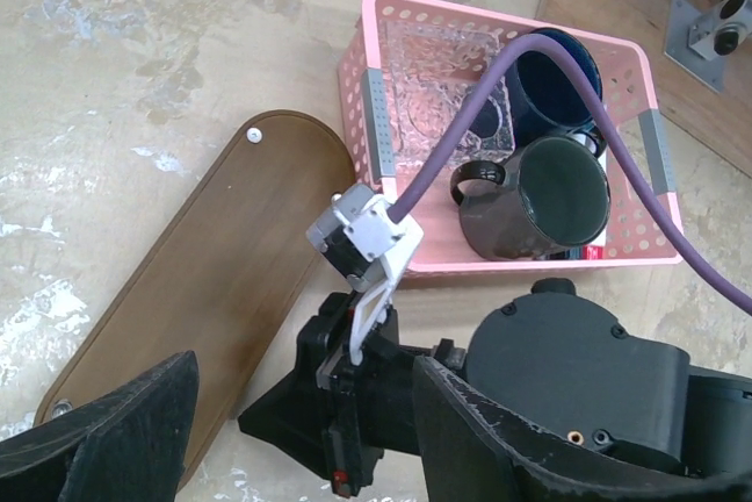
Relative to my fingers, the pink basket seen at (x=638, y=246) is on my right.
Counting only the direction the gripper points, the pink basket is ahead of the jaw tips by 10.1 inches.
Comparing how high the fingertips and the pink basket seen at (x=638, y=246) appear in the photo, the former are lower.
